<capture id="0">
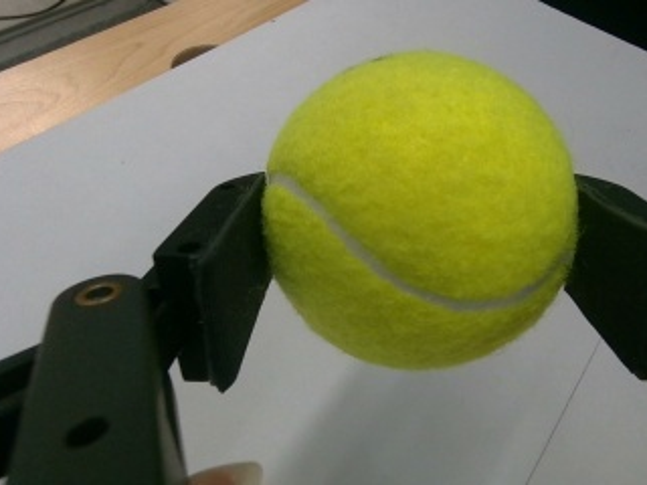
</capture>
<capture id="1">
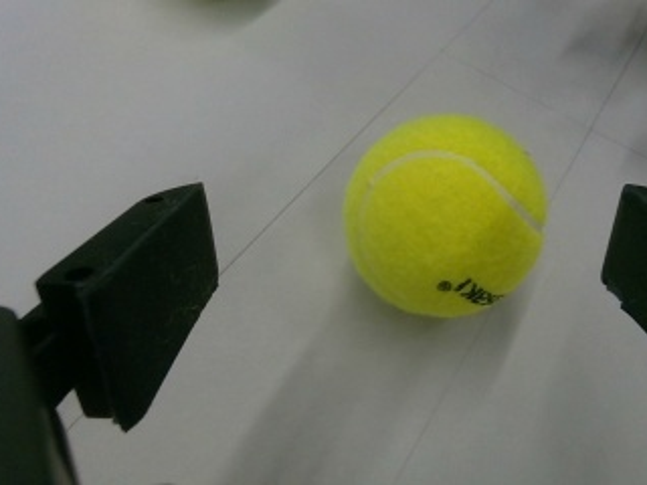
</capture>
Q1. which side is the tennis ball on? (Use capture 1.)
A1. right

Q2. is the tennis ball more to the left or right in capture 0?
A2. right

